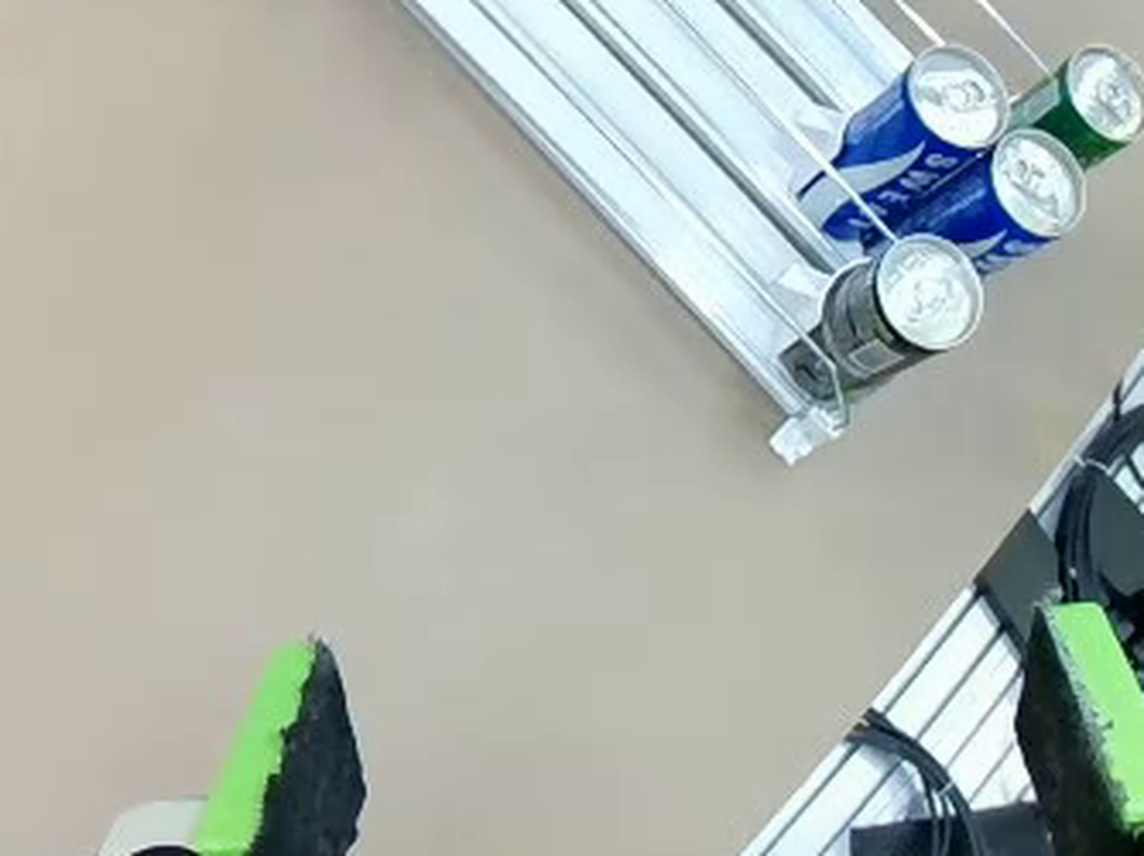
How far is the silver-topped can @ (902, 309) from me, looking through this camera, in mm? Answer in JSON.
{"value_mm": 521}

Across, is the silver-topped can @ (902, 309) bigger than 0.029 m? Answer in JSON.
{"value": true}

